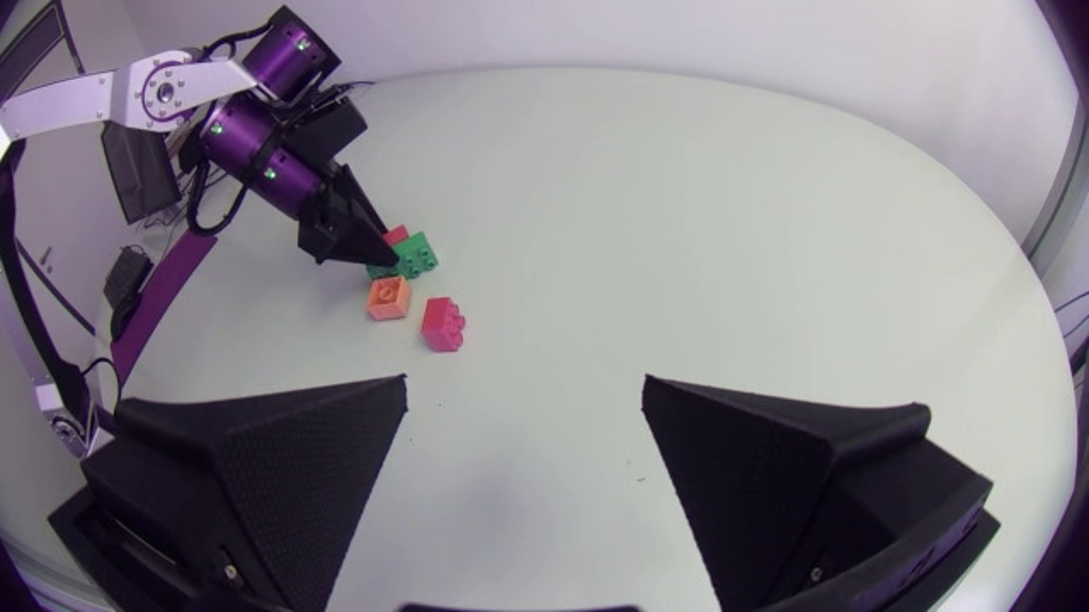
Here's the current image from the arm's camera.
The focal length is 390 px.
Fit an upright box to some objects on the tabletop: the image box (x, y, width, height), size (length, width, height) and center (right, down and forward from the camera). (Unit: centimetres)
pink toy brick: [422, 298, 44, 54], [3.3, 2.4, 2.8], [-7.7, 1.7, 29.5] cm
pink toy brick: [366, 275, 46, 45], [4.1, 3.0, 2.0], [-13.5, -0.4, 32.7] cm

